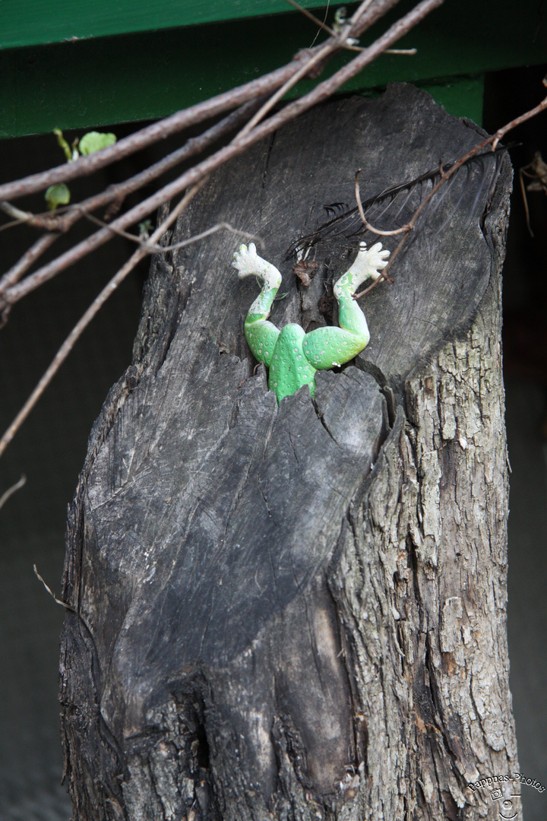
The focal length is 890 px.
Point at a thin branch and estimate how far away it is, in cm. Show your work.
Position in the image: (178, 245)
Edge pixels: (86, 218), (261, 239)
Apparent span = sqrt((261 - 86)^2 + (239 - 218)^2) = 176 px
Real span: about 10.6 cm
Depth = focal length * real span / apparent span = 890 * 10.6 / 176 = 53.6 cm
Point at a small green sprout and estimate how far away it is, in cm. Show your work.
Position in the image: (73, 155)
Edge pixels: (48, 207), (94, 131)
Apparent span = sqrt((94 - 48)^2 + (207 - 131)^2) = 89 px
Real span: about 5.5 cm
Depth = focal length * real span / apparent span = 890 * 5.5 / 89 = 55.0 cm
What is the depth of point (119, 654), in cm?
56.7
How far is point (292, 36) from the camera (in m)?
0.71
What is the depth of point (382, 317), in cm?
67.2
